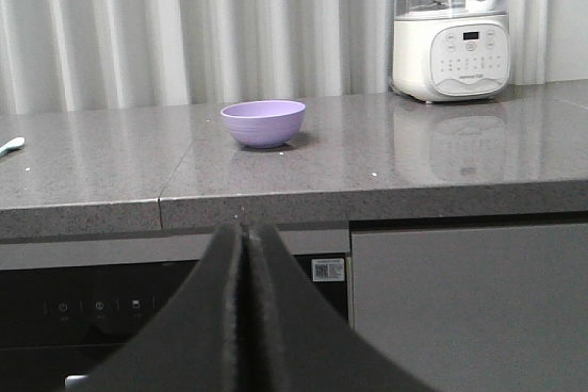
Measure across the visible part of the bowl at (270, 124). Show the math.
True size ≈ 11.4 cm
Opposite edges: (225, 124), (300, 124)
Size in the image = 300 − 225 = 75 px
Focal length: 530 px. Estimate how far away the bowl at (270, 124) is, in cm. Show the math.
Depth = focal length × true size / size in the image = 530 × 11.4 / 75 = 80.6 cm
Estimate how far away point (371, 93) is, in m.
1.22
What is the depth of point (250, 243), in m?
0.10
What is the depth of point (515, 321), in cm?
65.6
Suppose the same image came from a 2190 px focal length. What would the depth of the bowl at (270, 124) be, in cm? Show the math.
Depth = focal length × true size / size in the image = 2190 × 11.4 / 75 = 332.9 cm
